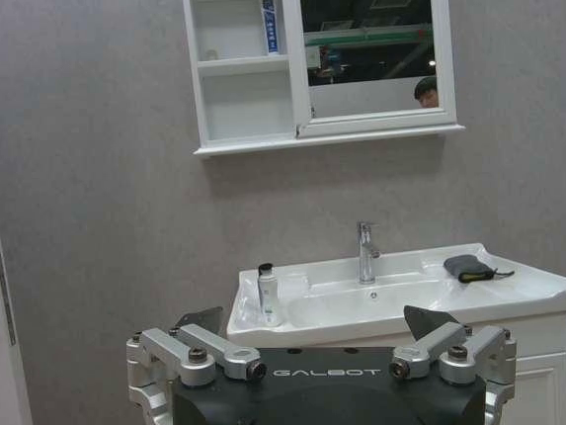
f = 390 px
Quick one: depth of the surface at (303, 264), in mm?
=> 1193 millimeters.
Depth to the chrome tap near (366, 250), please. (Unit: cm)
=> 112.5 centimeters.
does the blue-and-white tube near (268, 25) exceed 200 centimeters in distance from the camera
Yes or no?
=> No.
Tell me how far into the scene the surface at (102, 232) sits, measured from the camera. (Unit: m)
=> 1.169 meters.
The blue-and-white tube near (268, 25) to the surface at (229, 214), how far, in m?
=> 0.553 meters.
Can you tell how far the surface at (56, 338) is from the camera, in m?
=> 1.184 meters.
